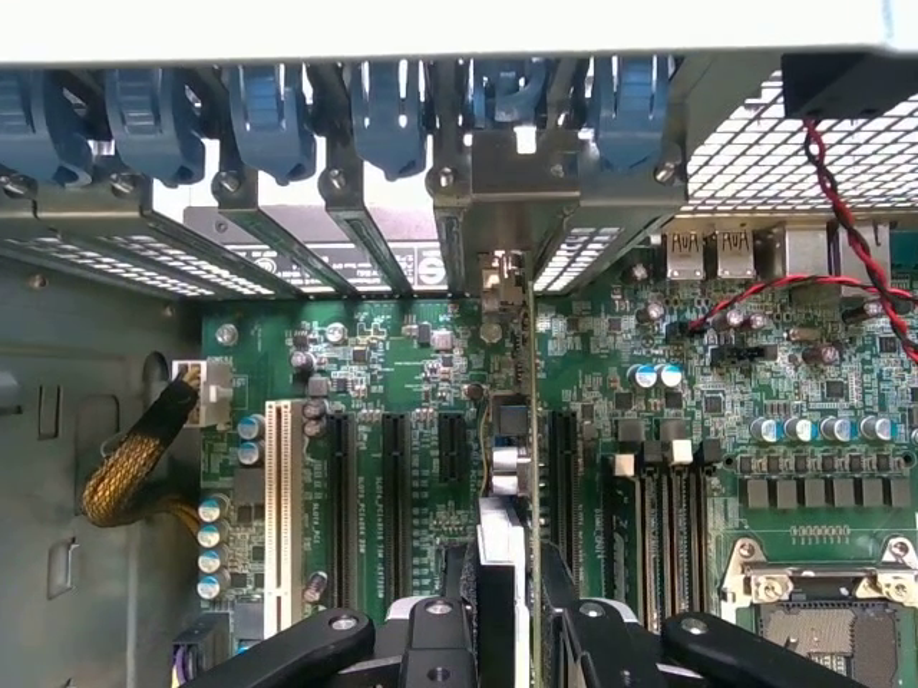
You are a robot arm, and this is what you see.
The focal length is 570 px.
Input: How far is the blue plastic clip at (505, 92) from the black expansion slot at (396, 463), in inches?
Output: approx. 5.7in
